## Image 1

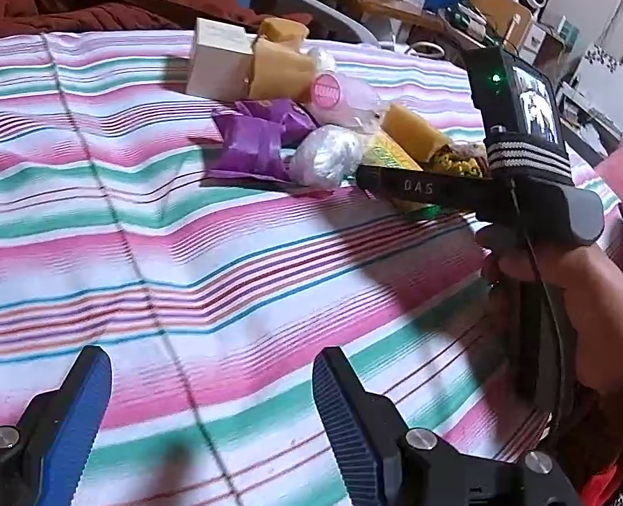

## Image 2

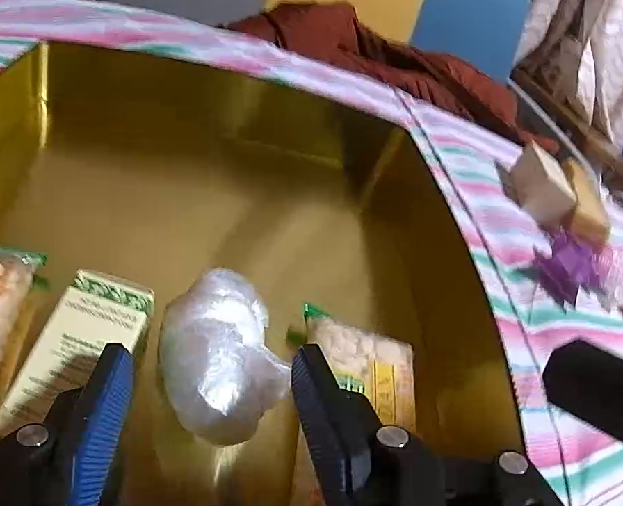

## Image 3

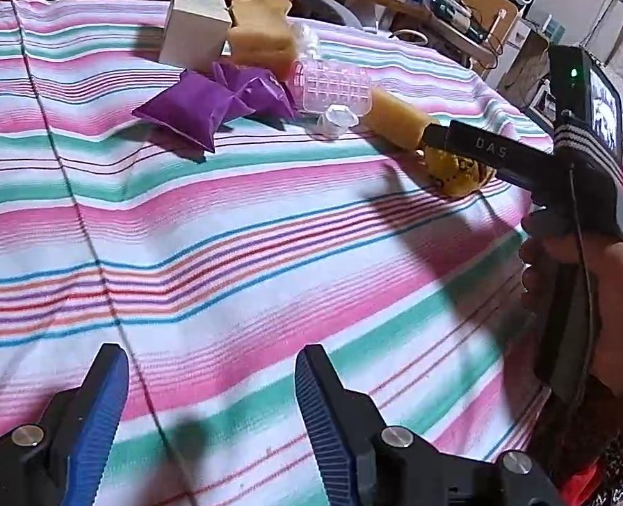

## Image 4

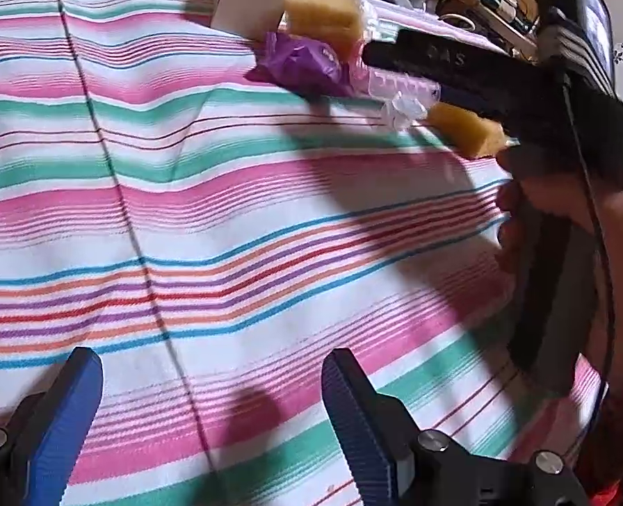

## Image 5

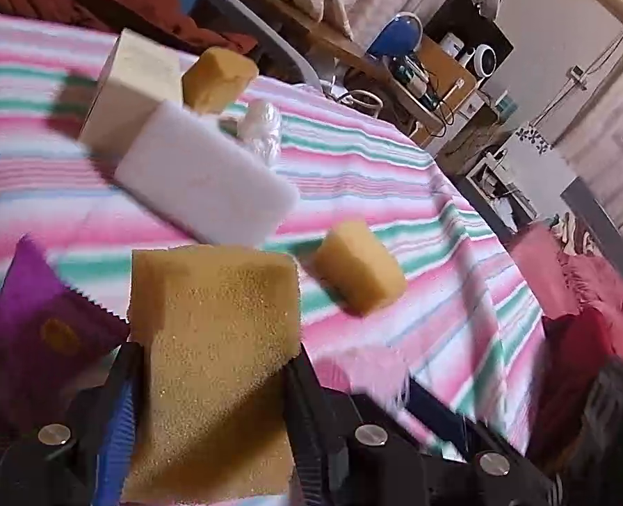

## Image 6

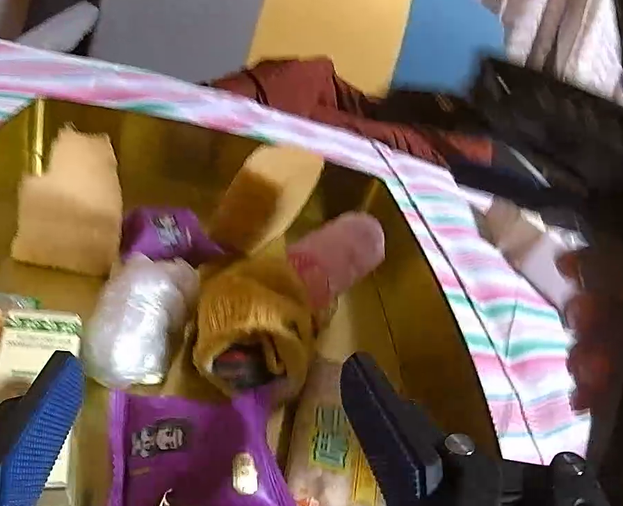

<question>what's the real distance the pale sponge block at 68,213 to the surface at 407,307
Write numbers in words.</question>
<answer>Eight inches</answer>
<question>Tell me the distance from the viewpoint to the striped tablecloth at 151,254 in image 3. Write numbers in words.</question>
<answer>Seven inches</answer>
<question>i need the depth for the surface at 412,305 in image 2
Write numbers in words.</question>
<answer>Ten inches</answer>
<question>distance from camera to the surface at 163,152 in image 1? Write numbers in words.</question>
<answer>Eleven inches</answer>
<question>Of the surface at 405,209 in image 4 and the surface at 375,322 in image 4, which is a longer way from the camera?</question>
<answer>The surface at 405,209 in image 4</answer>
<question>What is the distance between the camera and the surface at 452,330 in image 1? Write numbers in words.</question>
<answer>Ten inches</answer>
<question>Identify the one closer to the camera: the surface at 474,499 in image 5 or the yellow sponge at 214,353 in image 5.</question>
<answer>The surface at 474,499 in image 5</answer>
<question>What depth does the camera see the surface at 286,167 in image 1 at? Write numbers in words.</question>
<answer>Eleven inches</answer>
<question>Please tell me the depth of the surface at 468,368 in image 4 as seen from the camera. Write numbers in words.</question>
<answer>Seven inches</answer>
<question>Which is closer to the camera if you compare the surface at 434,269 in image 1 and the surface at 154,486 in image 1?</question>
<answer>The surface at 154,486 in image 1</answer>
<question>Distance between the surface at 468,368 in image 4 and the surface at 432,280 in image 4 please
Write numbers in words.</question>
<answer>Two inches</answer>
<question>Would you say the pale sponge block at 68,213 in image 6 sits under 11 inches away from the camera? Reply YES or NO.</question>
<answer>YES</answer>
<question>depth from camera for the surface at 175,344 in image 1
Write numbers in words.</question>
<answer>Seven inches</answer>
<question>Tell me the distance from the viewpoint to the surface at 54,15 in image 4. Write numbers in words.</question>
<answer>Nine inches</answer>
